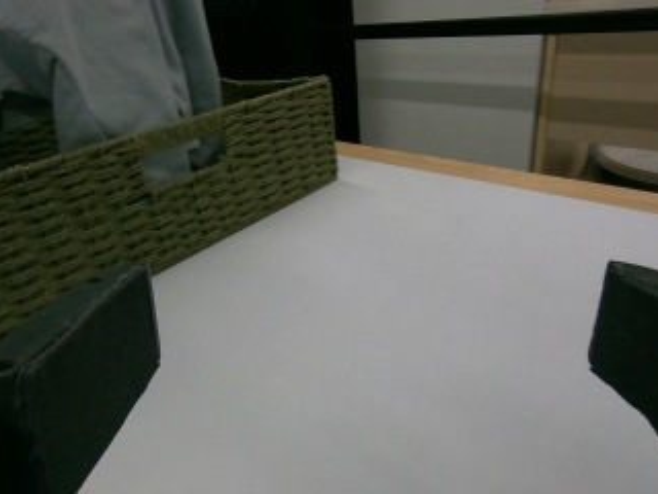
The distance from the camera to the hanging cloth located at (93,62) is 34.1 centimetres.
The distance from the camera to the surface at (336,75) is 155.4 centimetres.
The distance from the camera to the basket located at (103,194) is 34.7 centimetres.
